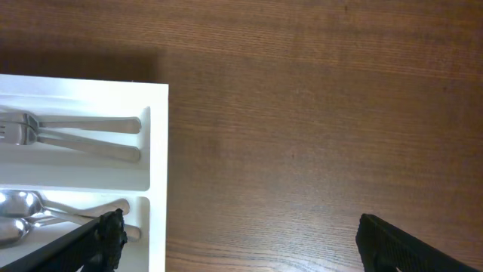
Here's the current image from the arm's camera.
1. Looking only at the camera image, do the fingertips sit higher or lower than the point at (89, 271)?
higher
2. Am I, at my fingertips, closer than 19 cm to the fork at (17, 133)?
no
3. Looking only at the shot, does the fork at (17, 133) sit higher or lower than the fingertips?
higher
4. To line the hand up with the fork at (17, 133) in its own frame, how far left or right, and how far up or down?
27.7 cm to the left and 5.2 cm down
